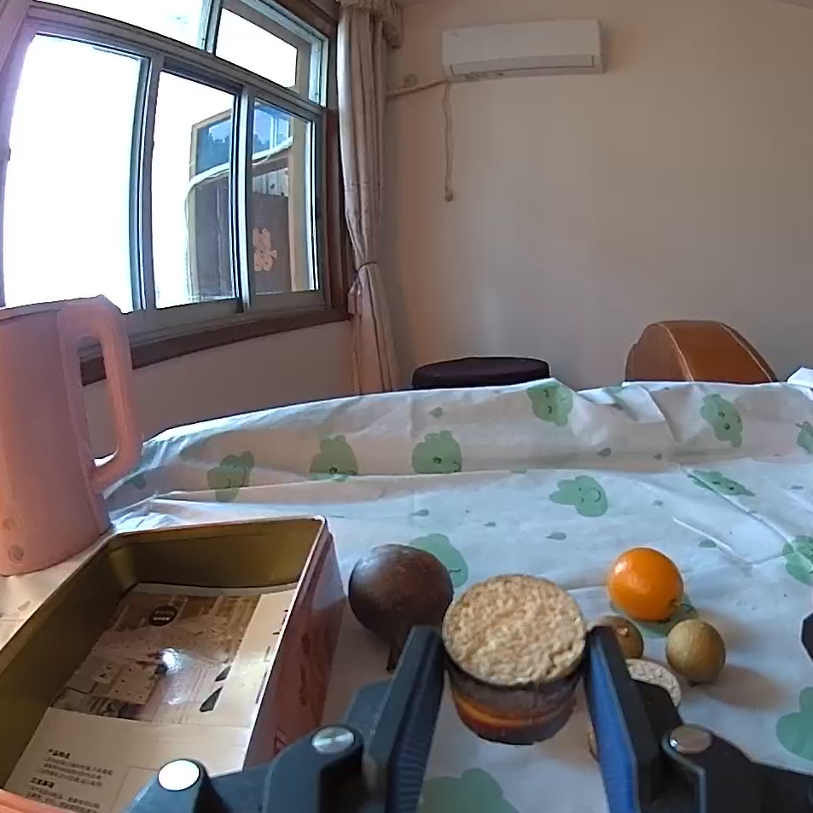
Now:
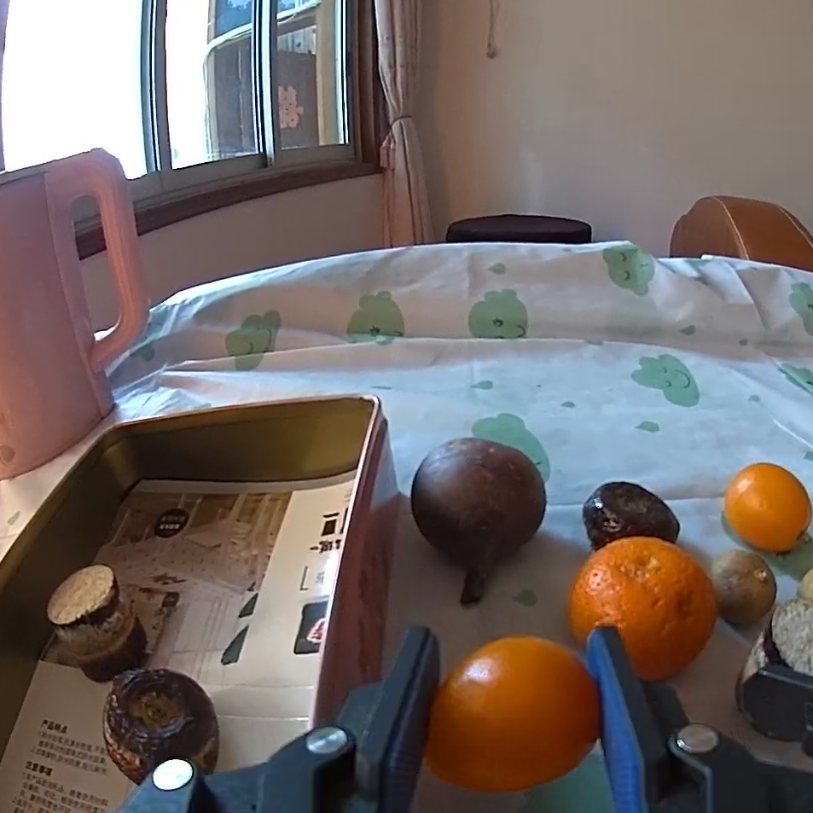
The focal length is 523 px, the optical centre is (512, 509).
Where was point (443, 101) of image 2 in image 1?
[405, 246]
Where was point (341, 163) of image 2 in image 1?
[312, 309]
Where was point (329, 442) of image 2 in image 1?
[290, 556]
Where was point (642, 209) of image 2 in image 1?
[594, 343]
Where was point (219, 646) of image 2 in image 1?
[198, 700]
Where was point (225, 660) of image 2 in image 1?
[203, 709]
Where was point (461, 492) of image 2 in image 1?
[381, 582]
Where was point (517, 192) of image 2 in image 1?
[476, 334]
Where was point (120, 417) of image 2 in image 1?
[119, 530]
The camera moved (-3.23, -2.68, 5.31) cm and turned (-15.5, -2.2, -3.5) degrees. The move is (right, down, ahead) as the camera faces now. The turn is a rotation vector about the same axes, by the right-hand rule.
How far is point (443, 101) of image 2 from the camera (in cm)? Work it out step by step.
In image 1: (405, 246)
Lens distortion: too large to triangulate
Depth ≈ 192.3 cm
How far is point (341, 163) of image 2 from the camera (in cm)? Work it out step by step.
In image 1: (312, 309)
Lens distortion: too large to triangulate
Depth ≈ 167.1 cm
